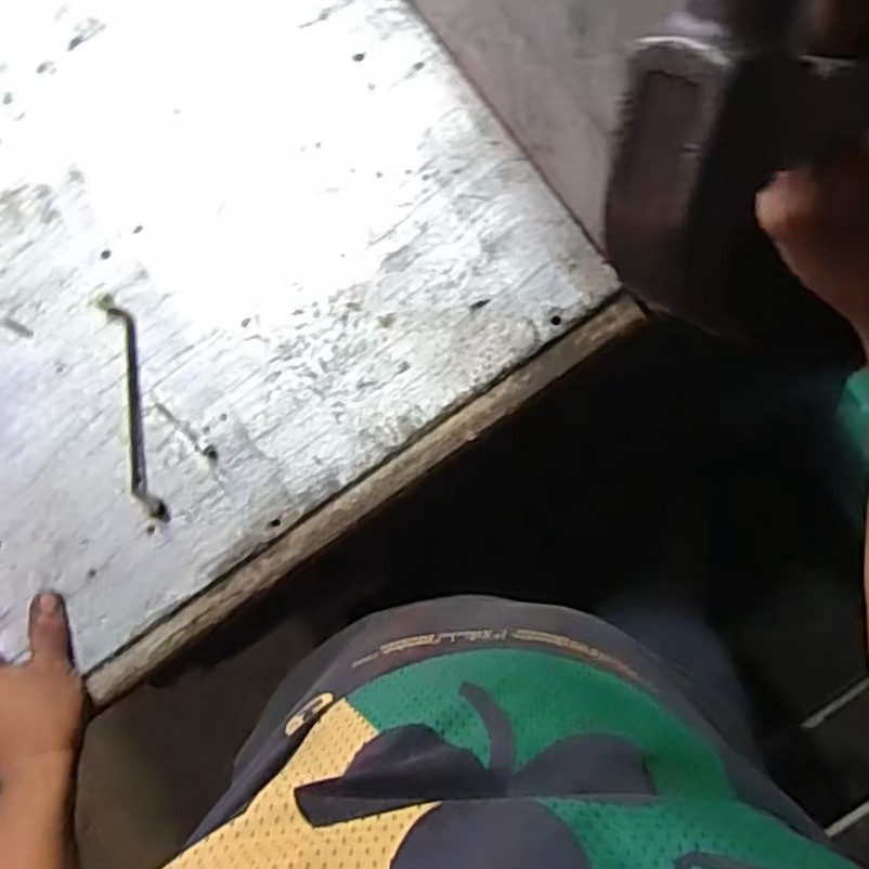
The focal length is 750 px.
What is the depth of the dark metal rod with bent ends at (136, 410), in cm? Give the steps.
Opposite edges: (112, 297), (153, 519)
Physical span ~ 18.6 cm
Span in the image = sqrt((153 - 112)**2 + (519 - 297)**2) = 226 px
Depth = focal length * physical span / span in the image = 750 * 18.6 / 226 = 61.7 cm
